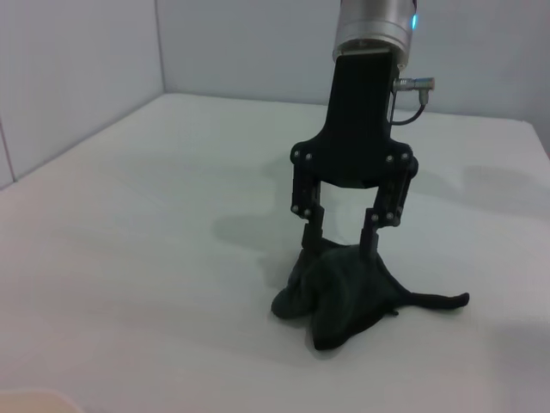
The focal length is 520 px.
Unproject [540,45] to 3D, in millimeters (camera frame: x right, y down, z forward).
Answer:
(380, -230, 740)

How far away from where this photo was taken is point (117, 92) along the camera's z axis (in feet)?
2.495

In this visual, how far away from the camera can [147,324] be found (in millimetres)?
383

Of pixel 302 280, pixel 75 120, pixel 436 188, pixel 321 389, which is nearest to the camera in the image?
pixel 321 389

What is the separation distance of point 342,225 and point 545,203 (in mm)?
226

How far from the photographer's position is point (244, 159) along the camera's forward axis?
2.151ft

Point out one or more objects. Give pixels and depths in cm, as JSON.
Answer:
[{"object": "heaped cloth", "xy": [344, 288], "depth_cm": 37.1}]

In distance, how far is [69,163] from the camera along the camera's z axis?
25.07 inches

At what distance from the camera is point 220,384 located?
0.334 metres

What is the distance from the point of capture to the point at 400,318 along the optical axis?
1.285 ft

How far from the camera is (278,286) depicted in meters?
0.425

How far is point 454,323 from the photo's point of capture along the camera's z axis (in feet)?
1.274

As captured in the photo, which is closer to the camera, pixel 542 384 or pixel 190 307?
pixel 542 384

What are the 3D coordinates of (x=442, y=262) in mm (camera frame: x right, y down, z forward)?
(150, 47, 457)

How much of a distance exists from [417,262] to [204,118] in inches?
17.56

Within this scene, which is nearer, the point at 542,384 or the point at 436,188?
the point at 542,384

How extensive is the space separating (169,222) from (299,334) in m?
0.199

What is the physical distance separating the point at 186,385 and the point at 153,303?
89 millimetres
